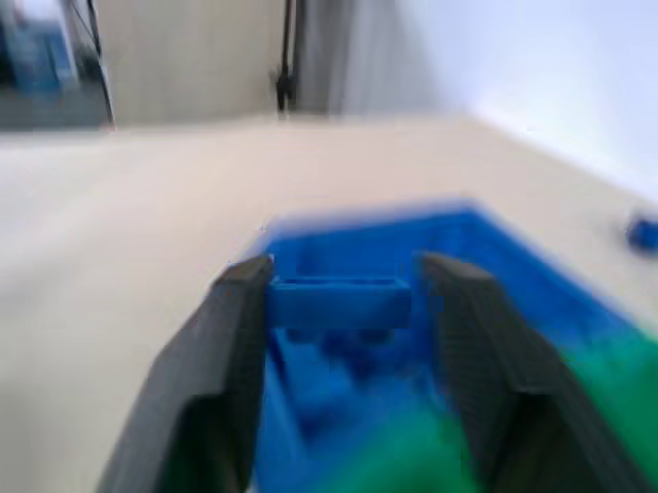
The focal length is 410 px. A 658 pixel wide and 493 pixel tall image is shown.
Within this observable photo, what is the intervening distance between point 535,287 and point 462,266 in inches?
6.19

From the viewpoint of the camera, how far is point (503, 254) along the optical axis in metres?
0.24

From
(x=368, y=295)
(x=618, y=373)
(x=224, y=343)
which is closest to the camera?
(x=224, y=343)

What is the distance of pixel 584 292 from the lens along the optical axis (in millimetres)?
195

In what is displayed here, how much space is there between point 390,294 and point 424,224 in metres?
0.16

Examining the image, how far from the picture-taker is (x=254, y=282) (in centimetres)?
8.4

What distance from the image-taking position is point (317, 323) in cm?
9.3

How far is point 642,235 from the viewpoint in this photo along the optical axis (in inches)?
16.02

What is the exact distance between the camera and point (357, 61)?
103.4 cm

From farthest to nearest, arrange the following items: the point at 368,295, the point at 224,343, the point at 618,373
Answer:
1. the point at 618,373
2. the point at 368,295
3. the point at 224,343

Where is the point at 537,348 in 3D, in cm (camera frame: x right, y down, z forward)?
(3.4, 1.6, 6.4)

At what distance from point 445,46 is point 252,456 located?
35.41 inches

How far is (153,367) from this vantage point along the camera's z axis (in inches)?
2.54

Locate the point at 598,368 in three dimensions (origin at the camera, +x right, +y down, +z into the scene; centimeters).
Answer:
(10.3, 4.6, 15.1)

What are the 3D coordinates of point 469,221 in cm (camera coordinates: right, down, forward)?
(9.3, -1.5, 25.8)

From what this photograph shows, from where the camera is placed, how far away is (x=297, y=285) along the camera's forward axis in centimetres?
9.4

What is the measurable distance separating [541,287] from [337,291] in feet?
0.55

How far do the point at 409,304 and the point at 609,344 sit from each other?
121mm

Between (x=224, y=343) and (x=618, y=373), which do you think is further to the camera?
(x=618, y=373)

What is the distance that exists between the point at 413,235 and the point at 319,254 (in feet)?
0.21

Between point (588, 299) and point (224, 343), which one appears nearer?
point (224, 343)

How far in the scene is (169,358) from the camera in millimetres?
64
